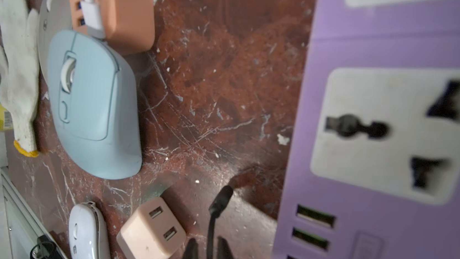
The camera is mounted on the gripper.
[request] Please say if the purple power strip @ (390, 253) is on the left or right of the tool.
[reply] The lateral correction needed for the purple power strip @ (390, 253) is to the right.
